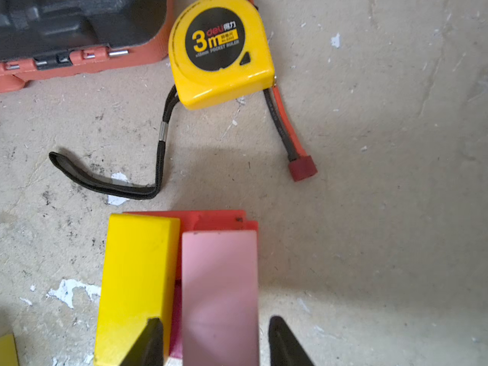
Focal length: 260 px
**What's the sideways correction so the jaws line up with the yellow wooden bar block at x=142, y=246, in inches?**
1.1 in left, roughly.

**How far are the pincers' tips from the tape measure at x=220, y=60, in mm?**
Close to 128 mm.

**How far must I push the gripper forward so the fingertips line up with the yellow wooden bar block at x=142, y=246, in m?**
0.023 m in the pointing direction.

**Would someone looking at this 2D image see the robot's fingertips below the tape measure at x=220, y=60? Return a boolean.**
True.

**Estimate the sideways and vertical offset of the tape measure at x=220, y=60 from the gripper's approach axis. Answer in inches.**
You'd move 0.2 in right and 3.2 in up.

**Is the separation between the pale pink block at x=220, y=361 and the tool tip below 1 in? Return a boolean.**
true

